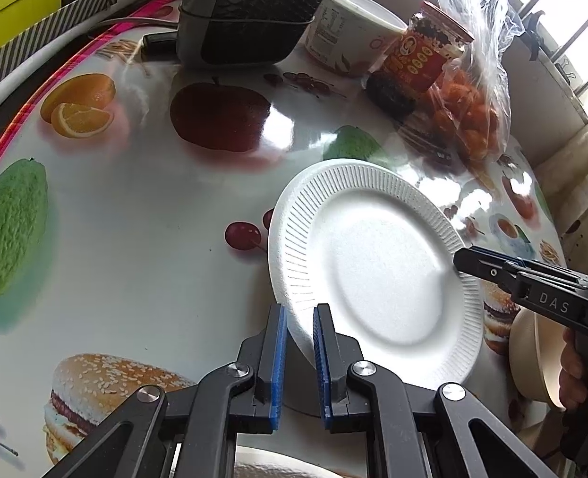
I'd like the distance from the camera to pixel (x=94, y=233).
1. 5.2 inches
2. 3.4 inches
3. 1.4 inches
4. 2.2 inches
1

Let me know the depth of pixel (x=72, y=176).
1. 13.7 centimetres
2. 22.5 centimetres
1

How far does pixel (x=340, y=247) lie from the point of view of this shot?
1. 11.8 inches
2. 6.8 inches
2

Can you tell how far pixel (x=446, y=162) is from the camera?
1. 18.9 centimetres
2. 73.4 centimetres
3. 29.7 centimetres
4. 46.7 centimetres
3

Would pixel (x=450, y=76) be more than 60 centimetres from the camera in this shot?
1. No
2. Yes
1

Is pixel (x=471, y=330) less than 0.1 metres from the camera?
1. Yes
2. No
2

